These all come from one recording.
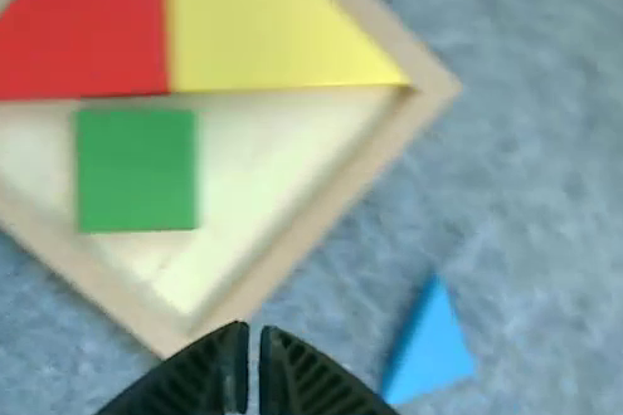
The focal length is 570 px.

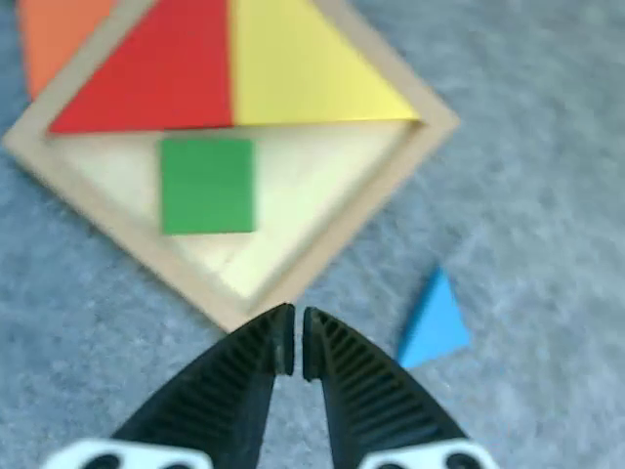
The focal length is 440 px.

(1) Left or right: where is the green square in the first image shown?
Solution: Left.
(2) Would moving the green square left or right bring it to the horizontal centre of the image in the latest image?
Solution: Right.
